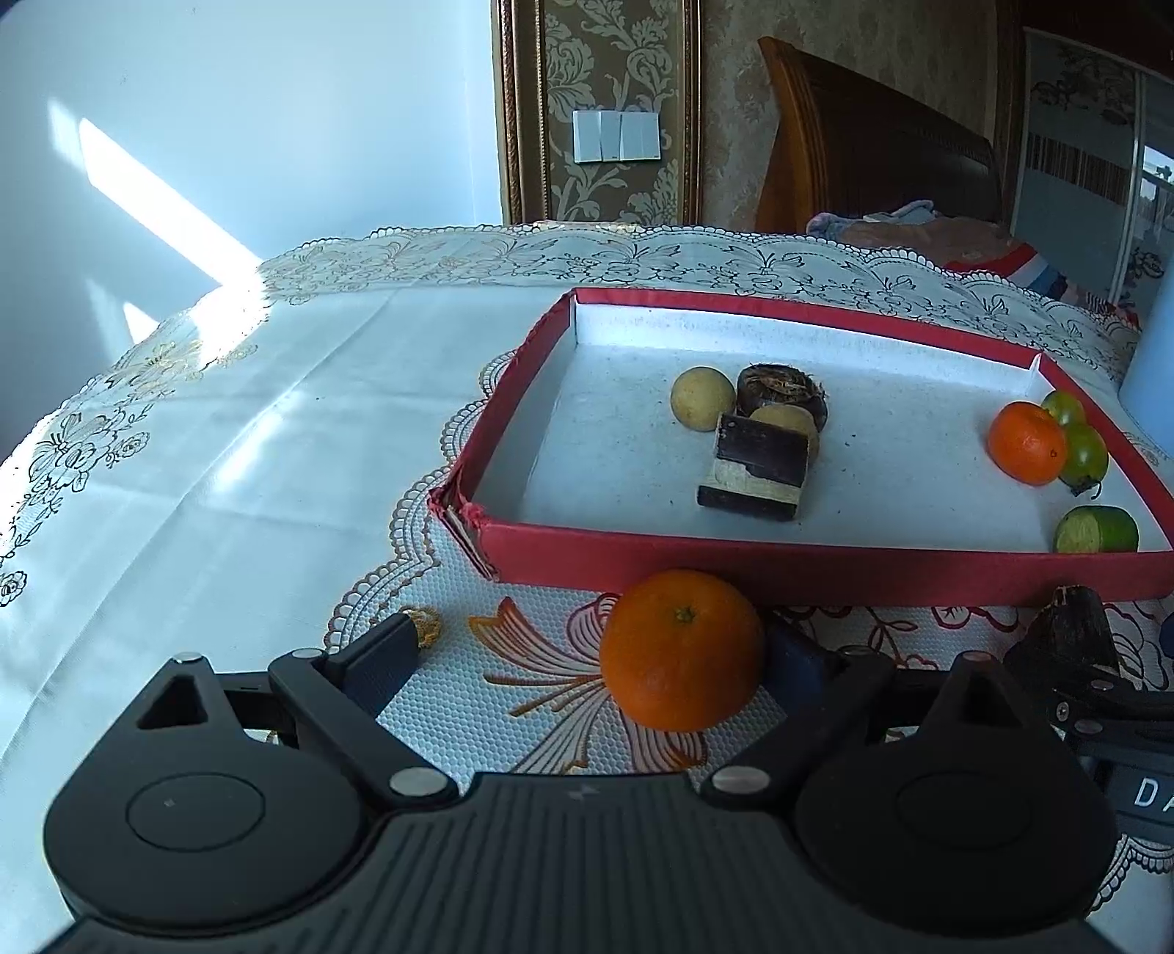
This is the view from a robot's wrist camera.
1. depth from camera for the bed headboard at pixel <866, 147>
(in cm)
Around 105 cm.
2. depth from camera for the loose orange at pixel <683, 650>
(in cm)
Around 12 cm.
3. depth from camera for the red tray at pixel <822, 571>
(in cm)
Around 15 cm.
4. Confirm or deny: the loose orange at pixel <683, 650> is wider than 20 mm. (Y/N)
Y
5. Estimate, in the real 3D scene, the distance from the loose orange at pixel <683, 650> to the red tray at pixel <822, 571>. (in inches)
My estimate is 2 in.
